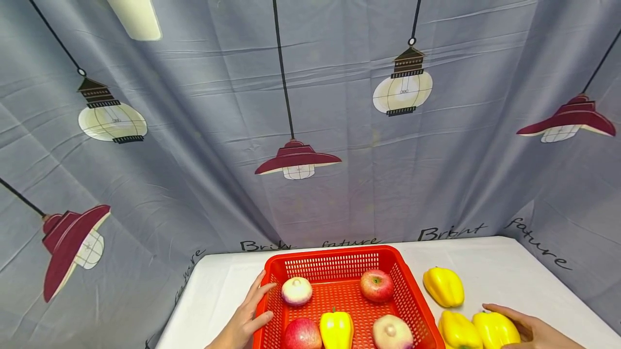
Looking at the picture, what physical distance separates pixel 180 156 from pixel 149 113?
10.5cm

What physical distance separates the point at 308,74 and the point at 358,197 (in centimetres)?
36.5

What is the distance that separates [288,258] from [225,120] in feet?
1.370

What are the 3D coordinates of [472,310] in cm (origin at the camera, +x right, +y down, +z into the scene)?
(40.1, 36.0, 54.5)

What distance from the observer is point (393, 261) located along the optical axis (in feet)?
1.891

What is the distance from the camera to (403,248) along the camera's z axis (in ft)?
2.339

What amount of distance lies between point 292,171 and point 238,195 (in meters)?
0.172

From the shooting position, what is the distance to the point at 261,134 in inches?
19.23

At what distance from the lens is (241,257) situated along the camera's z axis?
74.5 centimetres

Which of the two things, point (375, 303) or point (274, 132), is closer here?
point (274, 132)

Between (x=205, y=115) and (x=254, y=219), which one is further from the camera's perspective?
(x=254, y=219)

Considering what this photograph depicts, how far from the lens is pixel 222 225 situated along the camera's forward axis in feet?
2.176

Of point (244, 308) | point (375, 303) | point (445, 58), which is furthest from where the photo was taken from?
point (375, 303)

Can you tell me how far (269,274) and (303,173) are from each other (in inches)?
11.53

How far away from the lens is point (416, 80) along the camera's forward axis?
0.454m

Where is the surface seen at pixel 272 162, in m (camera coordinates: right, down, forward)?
(-0.075, -0.031, 0.530)

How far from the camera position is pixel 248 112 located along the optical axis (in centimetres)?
46.2

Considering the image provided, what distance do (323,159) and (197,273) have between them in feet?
1.829

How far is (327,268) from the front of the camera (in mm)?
646

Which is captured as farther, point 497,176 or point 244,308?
point 497,176

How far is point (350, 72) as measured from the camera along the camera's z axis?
437 mm

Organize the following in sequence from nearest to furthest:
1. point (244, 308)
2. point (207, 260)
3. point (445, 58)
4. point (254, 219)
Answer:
point (445, 58) → point (244, 308) → point (254, 219) → point (207, 260)

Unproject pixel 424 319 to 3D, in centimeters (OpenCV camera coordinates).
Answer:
(23.2, 31.2, 44.3)
